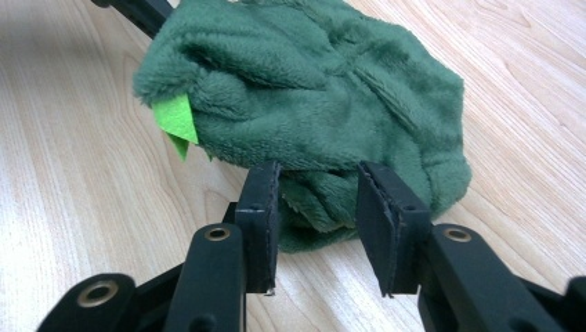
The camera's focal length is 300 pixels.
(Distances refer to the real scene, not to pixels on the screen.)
What's the distance between the spot at <79, 198> and the spot at <307, 287>? 13.3 centimetres
How far are the spot at <436, 183> and the spot at <368, 228> from each other? 5.4 centimetres
The spot at <527, 85>: more than 40 centimetres from the lens or not? nope
Okay, the spot at <368, 228> versus the spot at <307, 287>: which one's closer to the camera? the spot at <368, 228>
Depth estimate for the spot at <436, 183>, please. 12.5 centimetres
The spot at <79, 198> or the spot at <254, 316>, which one's closer? the spot at <254, 316>
